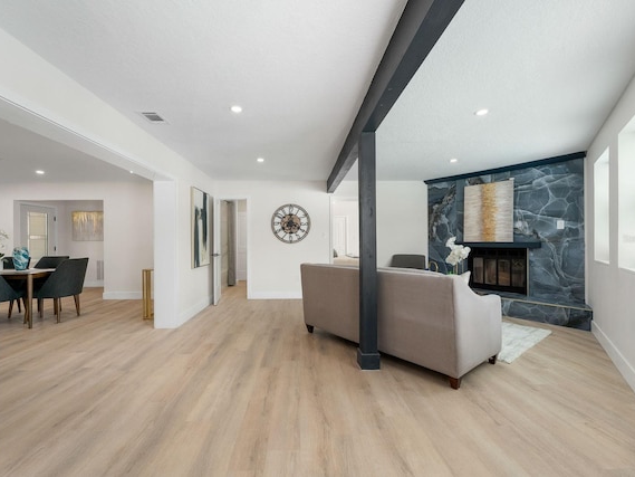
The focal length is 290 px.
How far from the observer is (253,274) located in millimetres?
5602

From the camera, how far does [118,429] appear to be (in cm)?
168

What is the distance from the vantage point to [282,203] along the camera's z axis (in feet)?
18.7

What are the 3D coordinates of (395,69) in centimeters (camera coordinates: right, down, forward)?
(43, -93, 160)

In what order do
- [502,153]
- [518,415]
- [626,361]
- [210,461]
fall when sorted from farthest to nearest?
[502,153] → [626,361] → [518,415] → [210,461]

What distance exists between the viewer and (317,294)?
334cm

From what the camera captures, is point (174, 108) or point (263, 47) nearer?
point (263, 47)

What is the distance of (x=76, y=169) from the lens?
179 inches

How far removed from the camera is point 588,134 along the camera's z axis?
3348 millimetres

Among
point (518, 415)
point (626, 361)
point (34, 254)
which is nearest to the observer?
point (518, 415)

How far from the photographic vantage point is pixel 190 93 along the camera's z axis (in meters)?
2.21

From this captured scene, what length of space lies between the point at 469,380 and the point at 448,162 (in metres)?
3.28

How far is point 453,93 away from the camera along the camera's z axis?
2.36 meters

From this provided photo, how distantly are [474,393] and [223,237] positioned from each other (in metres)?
5.75

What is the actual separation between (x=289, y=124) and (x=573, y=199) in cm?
404

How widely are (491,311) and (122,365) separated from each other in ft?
10.9

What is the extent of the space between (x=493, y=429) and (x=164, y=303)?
3617mm

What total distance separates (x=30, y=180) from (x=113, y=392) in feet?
18.9

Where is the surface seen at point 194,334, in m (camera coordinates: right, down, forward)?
(-1.49, 1.16, 3.39)

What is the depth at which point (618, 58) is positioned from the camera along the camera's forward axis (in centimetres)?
196

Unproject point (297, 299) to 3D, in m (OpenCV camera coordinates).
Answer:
(-0.40, 1.19, 5.52)

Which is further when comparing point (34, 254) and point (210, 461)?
point (34, 254)

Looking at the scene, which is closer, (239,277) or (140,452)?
(140,452)
